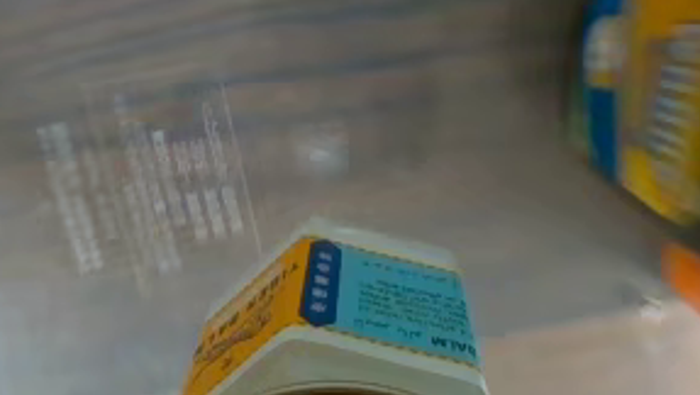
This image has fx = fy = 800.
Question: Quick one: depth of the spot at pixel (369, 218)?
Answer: Roughly 18.5 centimetres.

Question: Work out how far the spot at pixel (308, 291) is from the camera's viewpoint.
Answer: Roughly 9.8 centimetres from the viewpoint.

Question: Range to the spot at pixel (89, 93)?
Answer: It's 17.3 centimetres away.

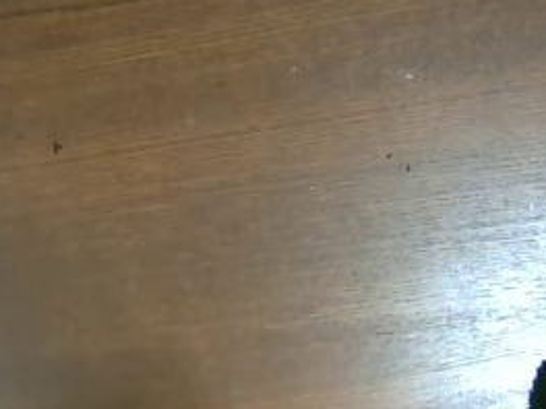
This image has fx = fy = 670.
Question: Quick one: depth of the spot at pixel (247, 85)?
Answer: Roughly 32.6 centimetres.

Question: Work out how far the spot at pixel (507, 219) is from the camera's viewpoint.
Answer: Roughly 36.1 centimetres from the viewpoint.

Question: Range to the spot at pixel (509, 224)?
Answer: It's 36.1 centimetres away.

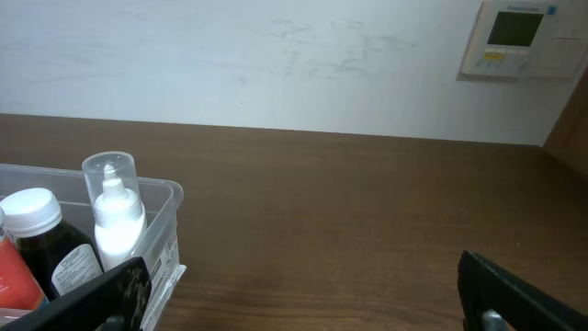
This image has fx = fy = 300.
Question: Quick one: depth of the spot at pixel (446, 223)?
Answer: Roughly 39.1 centimetres.

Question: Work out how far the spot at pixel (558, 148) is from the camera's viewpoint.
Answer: Roughly 60.1 centimetres from the viewpoint.

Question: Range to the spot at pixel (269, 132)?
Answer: It's 60.5 centimetres away.

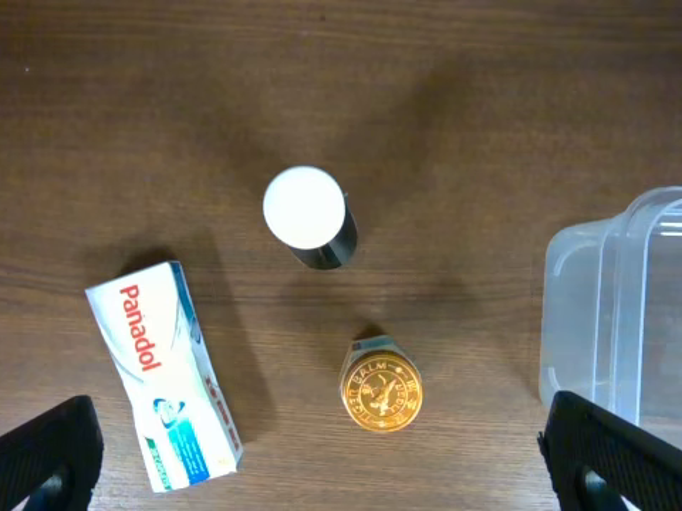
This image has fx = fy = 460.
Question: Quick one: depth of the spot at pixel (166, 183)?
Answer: Roughly 28.0 centimetres.

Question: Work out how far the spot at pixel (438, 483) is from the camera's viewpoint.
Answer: Roughly 27.8 centimetres from the viewpoint.

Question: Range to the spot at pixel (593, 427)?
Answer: It's 8.1 centimetres away.

